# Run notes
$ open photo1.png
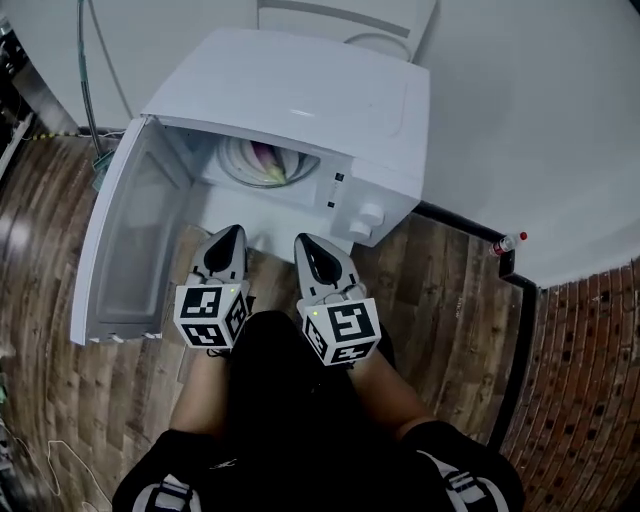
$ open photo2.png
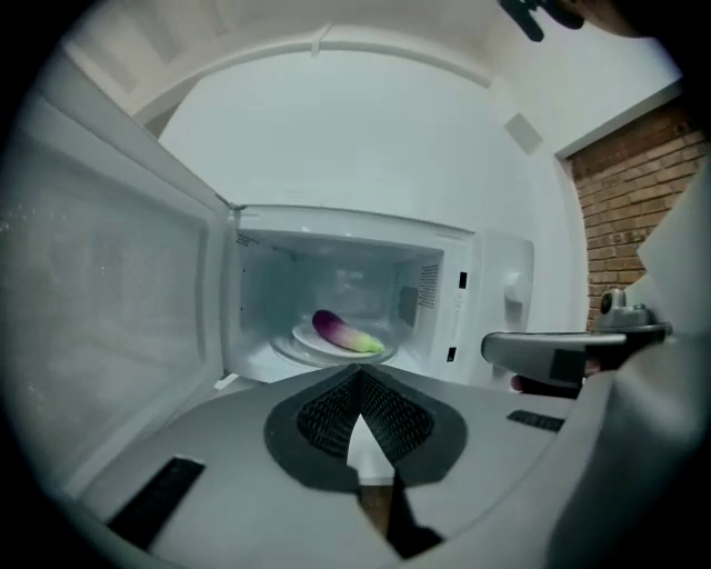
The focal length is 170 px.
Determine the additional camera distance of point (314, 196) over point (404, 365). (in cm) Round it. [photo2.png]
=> ~29cm
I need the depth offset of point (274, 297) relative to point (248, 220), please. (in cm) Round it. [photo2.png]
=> ~14cm
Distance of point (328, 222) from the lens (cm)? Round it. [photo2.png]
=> ~18cm
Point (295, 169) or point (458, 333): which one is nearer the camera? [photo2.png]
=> Point (458, 333)
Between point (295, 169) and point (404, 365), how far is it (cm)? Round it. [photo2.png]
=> ~67cm
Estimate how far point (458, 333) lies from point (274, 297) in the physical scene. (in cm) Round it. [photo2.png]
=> ~33cm
